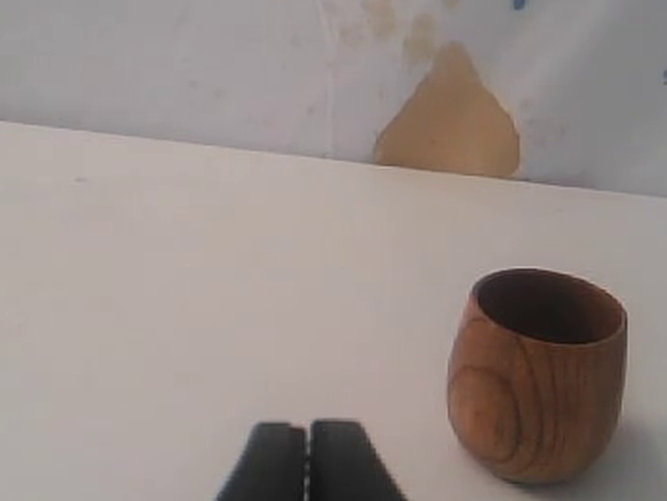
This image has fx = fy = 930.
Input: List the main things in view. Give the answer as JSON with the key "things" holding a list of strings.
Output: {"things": ["wooden cup", "white table", "pale wall covering with brown marks", "dark gripper fingers"]}
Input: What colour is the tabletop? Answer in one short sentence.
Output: The tabletop is white.
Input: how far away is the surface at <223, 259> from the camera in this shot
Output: Approximately 488 mm.
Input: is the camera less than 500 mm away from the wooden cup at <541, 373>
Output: Yes.
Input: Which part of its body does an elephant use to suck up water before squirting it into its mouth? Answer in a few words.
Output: Its trunk
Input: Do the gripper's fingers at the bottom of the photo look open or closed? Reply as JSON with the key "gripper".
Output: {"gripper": "closed"}
